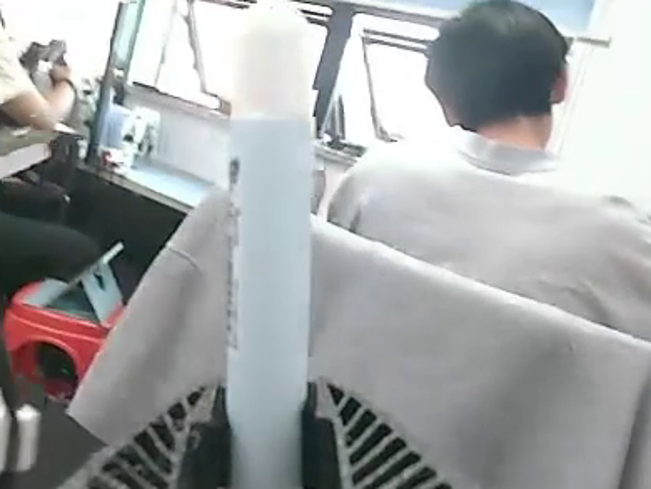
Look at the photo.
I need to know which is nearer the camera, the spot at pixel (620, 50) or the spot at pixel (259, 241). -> the spot at pixel (259, 241)
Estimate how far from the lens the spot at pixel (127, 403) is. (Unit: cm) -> around 64.8 centimeters
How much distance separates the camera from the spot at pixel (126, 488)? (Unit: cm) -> around 9.9 centimeters
